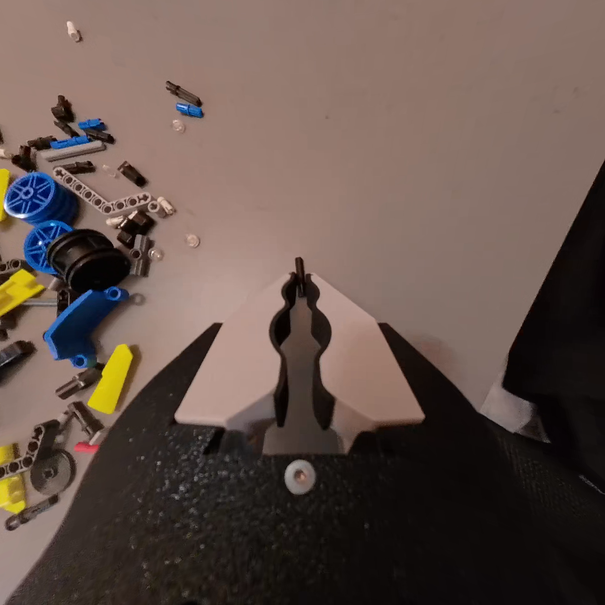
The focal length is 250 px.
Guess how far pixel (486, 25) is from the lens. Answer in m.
It's about 0.170 m away.
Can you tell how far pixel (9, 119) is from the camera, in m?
Looks like 0.171 m.
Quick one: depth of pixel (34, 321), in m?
0.155 m or so.
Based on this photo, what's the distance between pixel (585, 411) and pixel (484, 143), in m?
It's about 0.175 m.
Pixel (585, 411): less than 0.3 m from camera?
yes
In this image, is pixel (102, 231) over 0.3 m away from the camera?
no
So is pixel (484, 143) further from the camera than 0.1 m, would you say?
yes
